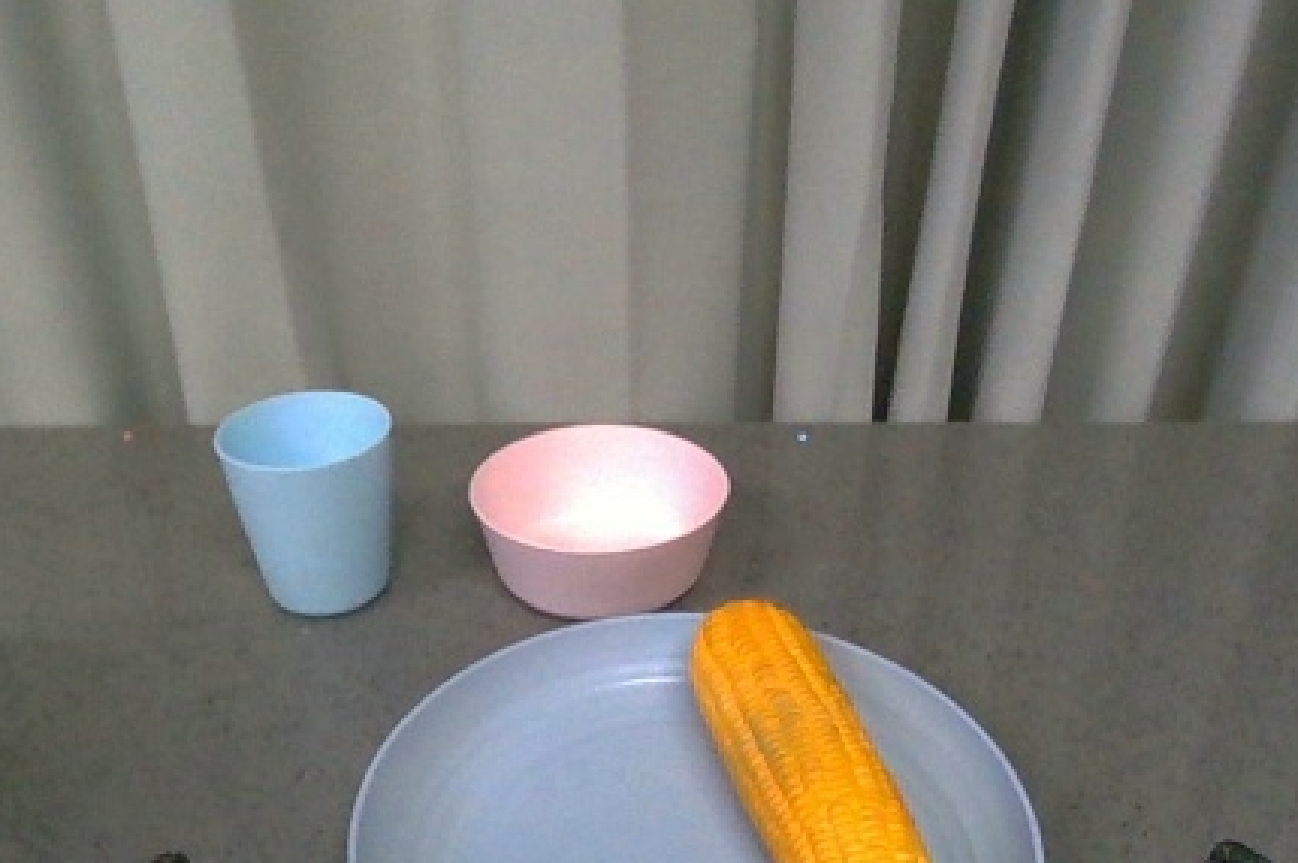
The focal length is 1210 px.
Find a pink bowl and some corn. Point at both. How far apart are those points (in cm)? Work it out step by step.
Pink bowl: pixel (599, 514), depth ≈ 60.7 cm
Corn: pixel (819, 792), depth ≈ 38.1 cm
Gap across the image ≈ 12.7 cm
Depth gap = 60.7 - 38.1 = 22.6 cm
Total distance = sqrt(gap across the image^2 + depth gap^2) = sqrt(12.7^2 + 22.6^2) = 25.9 cm
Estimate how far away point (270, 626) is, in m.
0.55
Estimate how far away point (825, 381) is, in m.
0.71
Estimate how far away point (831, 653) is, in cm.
47.4
